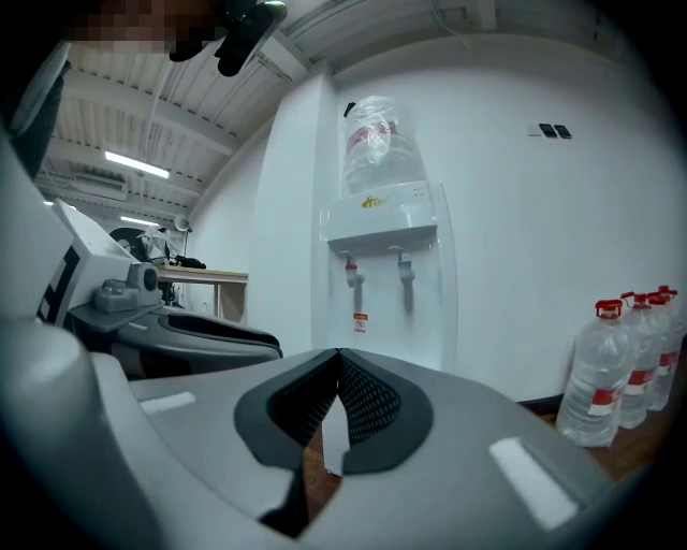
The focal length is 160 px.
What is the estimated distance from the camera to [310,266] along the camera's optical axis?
0.651 metres

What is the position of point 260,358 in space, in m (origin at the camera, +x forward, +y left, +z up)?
(0.084, 0.050, -0.053)

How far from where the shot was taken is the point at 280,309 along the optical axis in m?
0.715

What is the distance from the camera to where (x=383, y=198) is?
12.65 inches

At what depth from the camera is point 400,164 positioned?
0.376 meters

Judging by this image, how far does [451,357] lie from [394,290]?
0.169 meters

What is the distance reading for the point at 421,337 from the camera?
28.8 centimetres

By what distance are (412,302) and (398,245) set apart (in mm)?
121

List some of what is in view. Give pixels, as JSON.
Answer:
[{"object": "water bottle", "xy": [378, 141]}]

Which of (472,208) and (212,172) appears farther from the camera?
(212,172)

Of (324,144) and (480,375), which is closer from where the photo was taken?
(480,375)

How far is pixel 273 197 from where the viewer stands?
849mm

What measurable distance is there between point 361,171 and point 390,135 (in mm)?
136

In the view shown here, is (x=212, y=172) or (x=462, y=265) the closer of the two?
(x=462, y=265)

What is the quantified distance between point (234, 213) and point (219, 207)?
69.0cm

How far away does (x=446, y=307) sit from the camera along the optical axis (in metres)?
0.255

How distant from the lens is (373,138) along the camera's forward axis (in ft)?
1.265

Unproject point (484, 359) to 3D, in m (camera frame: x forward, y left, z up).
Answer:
(0.428, -0.510, -0.321)
